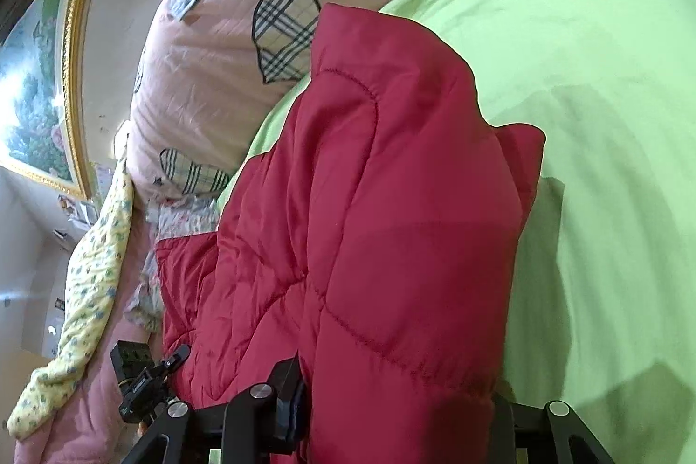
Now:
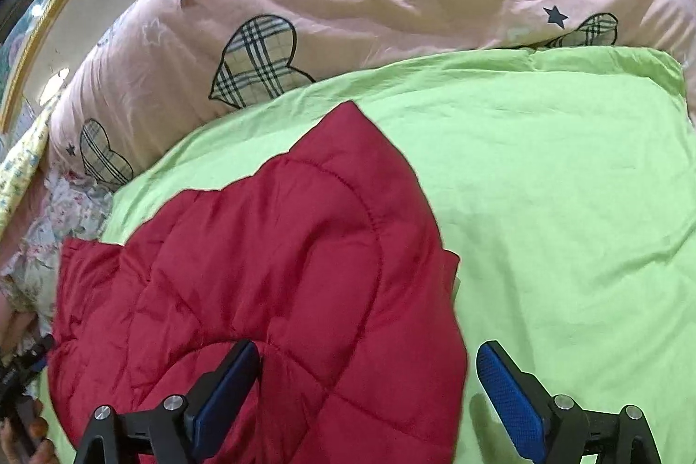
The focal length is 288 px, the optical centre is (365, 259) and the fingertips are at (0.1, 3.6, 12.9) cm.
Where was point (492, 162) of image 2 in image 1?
[573, 44]
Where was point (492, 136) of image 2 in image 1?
[559, 15]
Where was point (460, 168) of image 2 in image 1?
[541, 60]
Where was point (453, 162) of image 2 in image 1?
[530, 56]
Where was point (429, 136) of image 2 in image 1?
[494, 36]
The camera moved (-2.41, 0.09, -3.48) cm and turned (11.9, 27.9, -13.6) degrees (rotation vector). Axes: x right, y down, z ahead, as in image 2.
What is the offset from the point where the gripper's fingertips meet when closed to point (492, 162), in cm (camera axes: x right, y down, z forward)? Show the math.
Same point in image 1: (573, 44)
Lens distortion: too large to triangulate
Depth ≈ 24.9 cm
Right of the camera ≈ 12.4 cm
Down from the camera ≈ -9.4 cm
From the fingertips = (right, down, depth) - fingertips = (12.4, -9.4, 24.9) - (0.1, 3.6, 12.9) = (12.3, -13.0, 12.0) cm
Between the fingers? no
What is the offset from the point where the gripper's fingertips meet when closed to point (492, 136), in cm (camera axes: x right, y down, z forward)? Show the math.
Same point in image 1: (559, 15)
Lens distortion: too large to triangulate
Depth ≈ 26.8 cm
Right of the camera ≈ 13.6 cm
Down from the camera ≈ -13.2 cm
From the fingertips = (right, down, depth) - fingertips = (13.6, -13.2, 26.8) - (0.1, 3.6, 12.9) = (13.5, -16.8, 13.9) cm
Between the fingers? no
